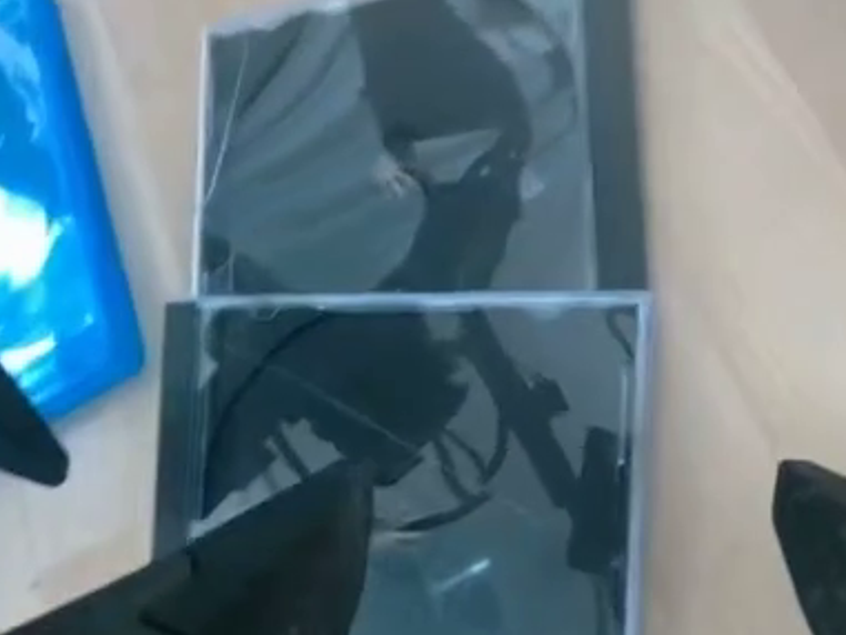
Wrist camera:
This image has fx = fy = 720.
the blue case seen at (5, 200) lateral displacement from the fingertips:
19.4 cm left
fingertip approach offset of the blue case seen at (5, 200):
17.3 cm
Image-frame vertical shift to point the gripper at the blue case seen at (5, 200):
up
